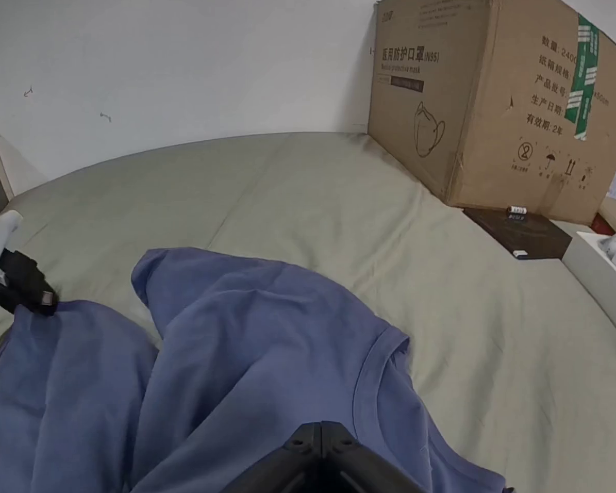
**Tell me the distance from the camera to the bed seen at <441, 294>. [centimeters] Answer in a sentence.**
The bed seen at <441, 294> is at a depth of 31.2 centimeters.

**Estimate depth: the spot at pixel <358, 102>. [centimeters] Answer in a sentence.**
The image puts the spot at pixel <358, 102> at a depth of 96.6 centimeters.

**From this vantage point, how far off is the spot at pixel <361, 242> (centimeters)? Answer in a sentence.**
The spot at pixel <361, 242> is at a depth of 39.3 centimeters.

**How far apart are the spot at pixel <361, 242> and the bed seen at <441, 294> in real space, point to point (centimeters)? Answer in a sentence.**
The spot at pixel <361, 242> and the bed seen at <441, 294> are 13.0 centimeters apart.

**As seen in the photo, which lies farther from the camera: the spot at pixel <534, 128> or the spot at pixel <475, 458>? Answer in a sentence.**
Of the spot at pixel <534, 128> and the spot at pixel <475, 458>, the more distant from the viewpoint is the spot at pixel <534, 128>.

**Which one is more in the foreground, the spot at pixel <121, 81> or the spot at pixel <384, 361>? Answer in a sentence.**
Out of the spot at pixel <121, 81> and the spot at pixel <384, 361>, closest to the camera is the spot at pixel <384, 361>.

**Work out how far the spot at pixel <164, 428> is from the camera's viewpoint. [centimeters] Answer in a sentence.**
Seen from the camera, the spot at pixel <164, 428> lies at a depth of 16.2 centimeters.

